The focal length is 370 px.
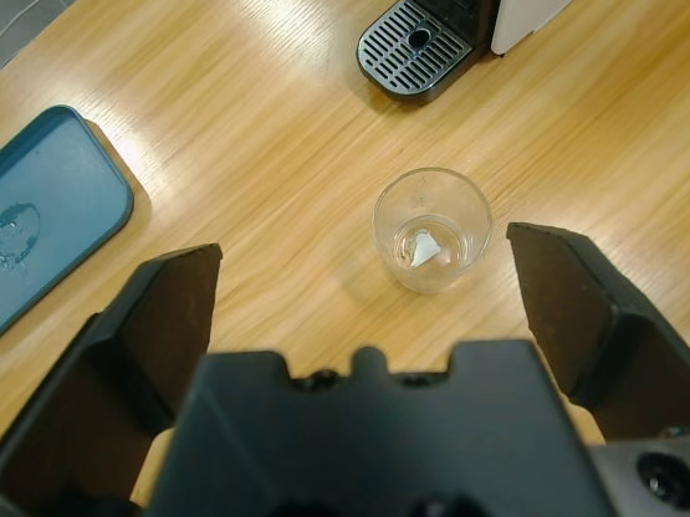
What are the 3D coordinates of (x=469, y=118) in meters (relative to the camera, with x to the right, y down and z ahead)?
(0.109, -0.122, 0.320)

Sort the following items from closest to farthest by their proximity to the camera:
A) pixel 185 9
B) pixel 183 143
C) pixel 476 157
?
pixel 476 157
pixel 183 143
pixel 185 9

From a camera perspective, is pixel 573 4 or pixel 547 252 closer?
pixel 547 252

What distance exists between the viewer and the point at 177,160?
1.215 feet

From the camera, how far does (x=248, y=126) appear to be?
0.36 metres

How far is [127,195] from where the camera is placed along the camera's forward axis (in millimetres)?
361

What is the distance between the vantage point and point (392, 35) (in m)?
0.32

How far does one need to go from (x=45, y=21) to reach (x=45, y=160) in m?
1.74

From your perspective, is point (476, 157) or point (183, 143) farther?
point (183, 143)

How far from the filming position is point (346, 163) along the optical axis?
0.33 metres

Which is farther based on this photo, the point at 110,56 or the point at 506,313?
the point at 110,56

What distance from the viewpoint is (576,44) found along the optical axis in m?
0.32

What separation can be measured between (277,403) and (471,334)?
0.844 ft

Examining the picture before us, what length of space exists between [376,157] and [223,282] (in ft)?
0.58

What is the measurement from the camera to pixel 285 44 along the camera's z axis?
1.232 ft

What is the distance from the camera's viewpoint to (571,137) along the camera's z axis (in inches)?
11.76

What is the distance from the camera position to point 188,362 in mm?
98

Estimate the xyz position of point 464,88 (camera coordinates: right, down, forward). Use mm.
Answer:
(106, -151, 327)

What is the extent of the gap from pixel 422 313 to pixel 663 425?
0.23 m

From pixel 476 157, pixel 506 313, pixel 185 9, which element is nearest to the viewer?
pixel 506 313

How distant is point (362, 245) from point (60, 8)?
2.02 meters

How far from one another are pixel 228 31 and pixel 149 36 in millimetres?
91

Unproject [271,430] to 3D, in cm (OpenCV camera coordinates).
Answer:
(-0.9, 2.2, 4.7)
